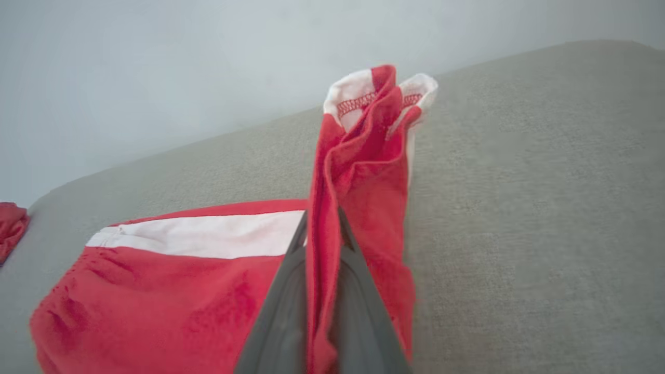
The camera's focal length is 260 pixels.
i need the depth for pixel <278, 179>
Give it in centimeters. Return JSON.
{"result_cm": 26.2}
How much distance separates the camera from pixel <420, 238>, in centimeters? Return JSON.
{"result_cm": 17.4}
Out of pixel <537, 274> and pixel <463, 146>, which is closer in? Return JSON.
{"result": "pixel <537, 274>"}
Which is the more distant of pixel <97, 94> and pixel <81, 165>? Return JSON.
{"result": "pixel <81, 165>"}
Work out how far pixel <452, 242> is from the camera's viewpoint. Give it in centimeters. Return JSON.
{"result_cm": 16.6}
